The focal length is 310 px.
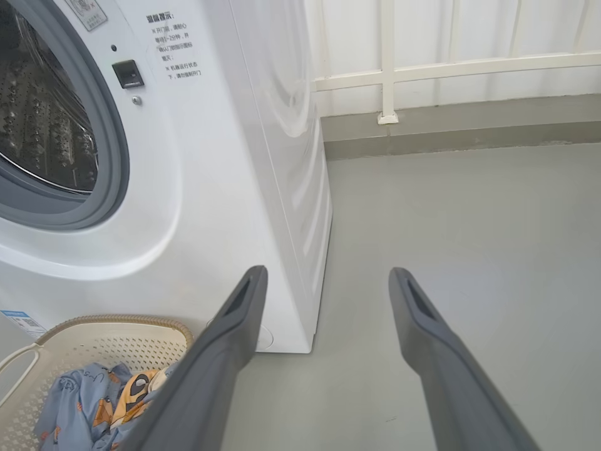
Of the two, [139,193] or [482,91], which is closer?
[139,193]

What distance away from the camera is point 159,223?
37.8 cm

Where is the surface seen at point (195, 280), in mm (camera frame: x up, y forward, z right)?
(-73, 418, -139)

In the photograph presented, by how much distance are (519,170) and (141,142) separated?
955 millimetres

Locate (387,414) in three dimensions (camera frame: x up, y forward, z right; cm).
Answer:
(-26.7, 42.9, 12.2)

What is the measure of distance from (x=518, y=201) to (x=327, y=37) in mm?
765

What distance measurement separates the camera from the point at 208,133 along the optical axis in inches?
10.79

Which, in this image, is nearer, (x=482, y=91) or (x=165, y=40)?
(x=165, y=40)

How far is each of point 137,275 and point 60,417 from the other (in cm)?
24.1

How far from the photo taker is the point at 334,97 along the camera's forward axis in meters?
1.120

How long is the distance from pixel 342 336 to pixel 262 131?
386mm

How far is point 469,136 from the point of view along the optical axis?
0.986 meters

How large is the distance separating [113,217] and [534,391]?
2.006 feet

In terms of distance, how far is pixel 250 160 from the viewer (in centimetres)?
28.7

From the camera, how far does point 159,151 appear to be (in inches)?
12.34

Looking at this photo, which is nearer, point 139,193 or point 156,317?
point 139,193

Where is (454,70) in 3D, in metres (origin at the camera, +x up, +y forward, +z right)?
(0.493, 0.951, 0.489)

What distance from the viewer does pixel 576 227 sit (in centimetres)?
63.7

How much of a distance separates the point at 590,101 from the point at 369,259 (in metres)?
1.016

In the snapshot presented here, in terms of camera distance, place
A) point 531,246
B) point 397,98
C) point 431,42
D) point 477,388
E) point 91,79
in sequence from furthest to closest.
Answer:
point 397,98 > point 431,42 > point 531,246 > point 91,79 > point 477,388

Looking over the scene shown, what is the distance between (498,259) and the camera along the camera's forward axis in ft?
2.004

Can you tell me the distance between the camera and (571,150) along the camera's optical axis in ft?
2.920

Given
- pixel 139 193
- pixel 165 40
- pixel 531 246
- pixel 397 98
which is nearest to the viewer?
pixel 165 40
